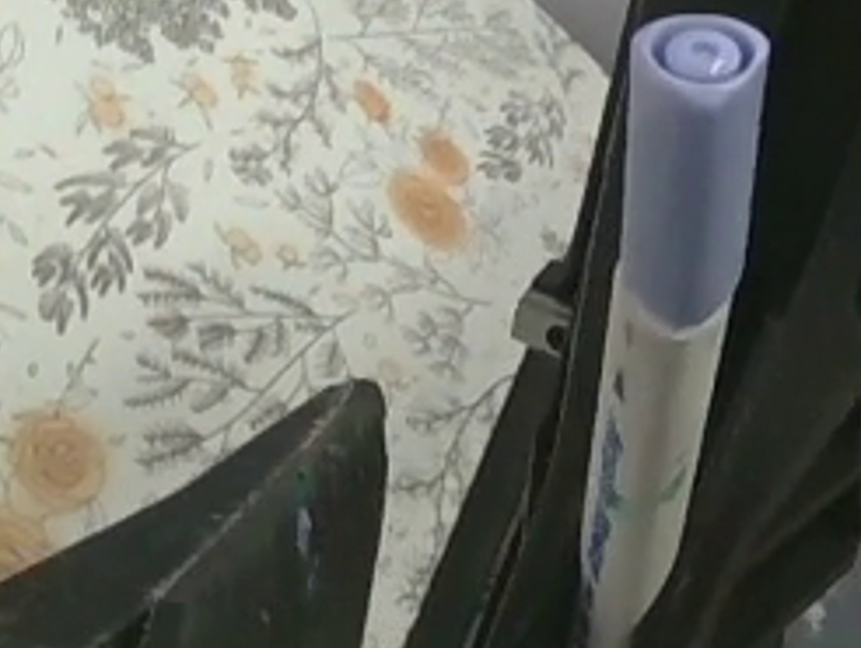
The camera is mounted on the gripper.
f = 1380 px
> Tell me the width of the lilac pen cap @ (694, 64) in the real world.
~12 millimetres
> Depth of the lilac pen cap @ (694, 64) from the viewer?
~121 millimetres
